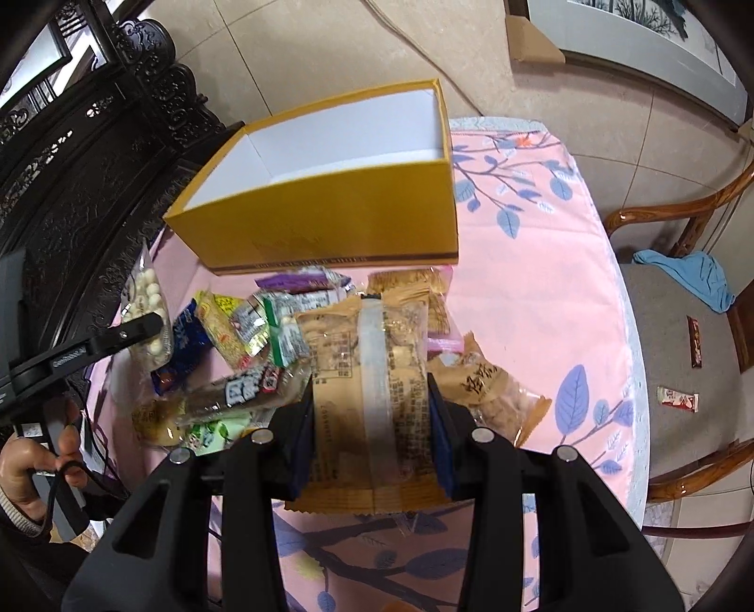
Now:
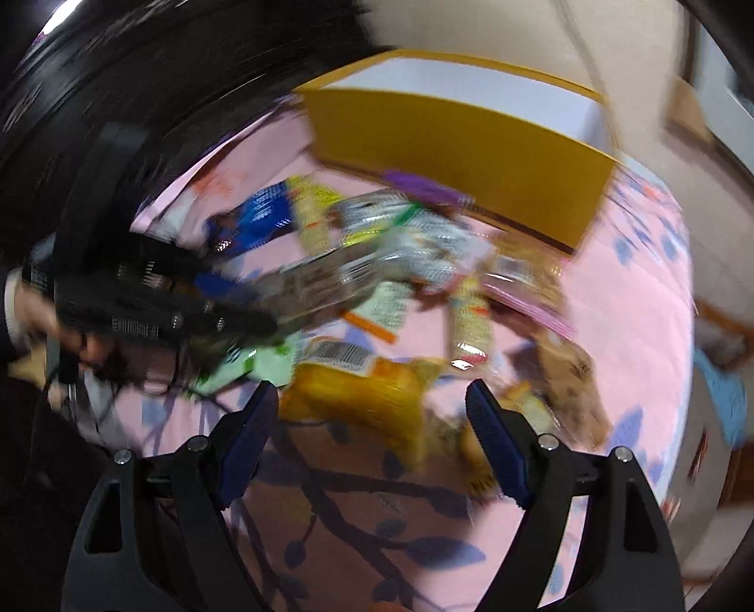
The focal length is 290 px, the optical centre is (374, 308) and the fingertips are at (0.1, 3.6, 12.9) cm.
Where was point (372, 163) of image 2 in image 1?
[250, 258]
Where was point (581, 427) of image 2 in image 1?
[503, 429]
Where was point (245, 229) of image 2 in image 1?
[177, 359]
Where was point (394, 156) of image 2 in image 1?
[262, 247]
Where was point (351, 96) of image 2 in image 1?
[204, 212]
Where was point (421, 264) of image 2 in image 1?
[301, 346]
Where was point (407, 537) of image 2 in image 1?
[402, 561]
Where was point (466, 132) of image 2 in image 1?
[304, 204]
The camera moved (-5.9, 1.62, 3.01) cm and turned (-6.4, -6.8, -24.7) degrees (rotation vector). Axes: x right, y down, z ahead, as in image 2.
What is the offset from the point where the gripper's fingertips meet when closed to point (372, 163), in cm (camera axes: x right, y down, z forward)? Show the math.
In image 1: (250, 258)
Lens distortion: too large to triangulate
Depth ≈ 28.2 cm
Right of the camera ≈ -0.2 cm
Down from the camera ≈ -15.5 cm
Offset = (right, down, depth) - fingertips = (-0.2, -15.5, 28.2) - (0.1, 3.6, 12.9) = (-0.3, -19.1, 15.3) cm
Would closing now pinch that exact spot? no
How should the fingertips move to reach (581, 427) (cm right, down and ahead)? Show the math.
In image 1: (503, 429)
Lens distortion: too large to triangulate
Depth ≈ 14.1 cm
Right of the camera ≈ 13.4 cm
Down from the camera ≈ 7.7 cm
Offset = (right, down, depth) - fingertips = (13.4, 7.7, 14.1) - (0.1, 3.6, 12.9) = (13.3, 4.1, 1.2) cm
Would closing now pinch that exact spot? no
